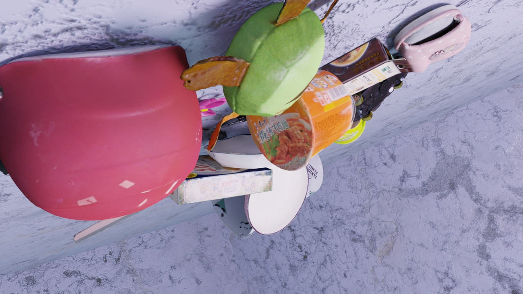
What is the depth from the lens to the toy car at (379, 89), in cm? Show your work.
Edges: (409, 65), (353, 125)
Real span across the view ≈ 16.2 cm
Span in the image = √((409 − 353)² + (125 − 65)²) = 82 px
Focal length ≈ 370 px
Depth = focal length × real span / span in the image = 370 × 16.2 / 82 = 73.1 cm
